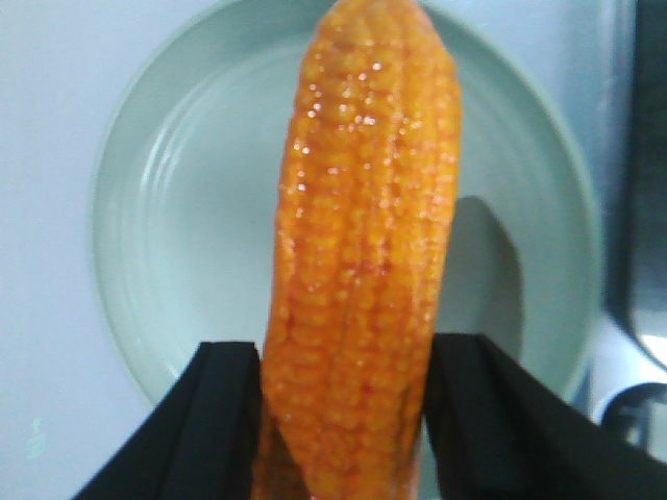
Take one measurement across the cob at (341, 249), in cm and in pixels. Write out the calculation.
Real span ≈ 3.5 cm
Edge pixels: (275, 244), (444, 259)
Span in the image = sqrt((444 - 275)^2 + (259 - 244)^2) = 170 px
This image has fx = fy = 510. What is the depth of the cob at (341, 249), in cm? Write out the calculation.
Depth = focal length * real span / span in the image = 510 * 3.5 / 170 = 10.5 cm
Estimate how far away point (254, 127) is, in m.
0.22
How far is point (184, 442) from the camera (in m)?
0.08
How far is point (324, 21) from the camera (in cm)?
10.6
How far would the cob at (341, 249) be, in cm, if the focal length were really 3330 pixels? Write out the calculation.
Depth = focal length * real span / span in the image = 3330 * 3.5 / 170 = 68.6 cm
